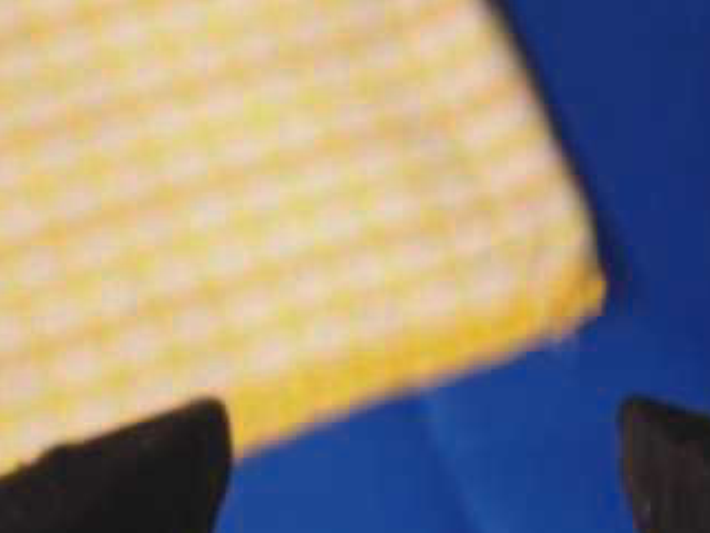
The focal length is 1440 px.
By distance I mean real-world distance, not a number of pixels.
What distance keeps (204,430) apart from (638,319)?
0.21 m

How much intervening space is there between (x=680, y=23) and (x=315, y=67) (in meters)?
0.09

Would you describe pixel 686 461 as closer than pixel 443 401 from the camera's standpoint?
Yes

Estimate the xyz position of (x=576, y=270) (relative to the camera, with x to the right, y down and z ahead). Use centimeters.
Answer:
(4.9, 0.1, 32.0)

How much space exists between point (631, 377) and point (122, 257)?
0.12 m

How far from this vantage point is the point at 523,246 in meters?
0.33

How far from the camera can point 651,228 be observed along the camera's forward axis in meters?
0.33

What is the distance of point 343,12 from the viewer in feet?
1.15

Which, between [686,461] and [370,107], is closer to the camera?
[686,461]

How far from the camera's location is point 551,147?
333 millimetres

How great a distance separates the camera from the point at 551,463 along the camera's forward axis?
1.019 ft

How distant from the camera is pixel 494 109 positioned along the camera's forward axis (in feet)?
1.10

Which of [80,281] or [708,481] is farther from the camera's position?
[80,281]

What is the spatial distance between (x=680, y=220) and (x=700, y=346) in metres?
0.03

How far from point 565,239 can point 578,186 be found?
0.02m

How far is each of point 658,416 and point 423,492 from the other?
17.8 cm

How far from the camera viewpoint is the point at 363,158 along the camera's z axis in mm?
336

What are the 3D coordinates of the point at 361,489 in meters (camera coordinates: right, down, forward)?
(0.001, 0.048, 0.309)

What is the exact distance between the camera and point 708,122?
34.3 cm

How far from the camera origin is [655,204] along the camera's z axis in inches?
13.17

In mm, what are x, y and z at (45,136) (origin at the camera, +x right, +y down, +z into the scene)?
(-71, -30, 340)
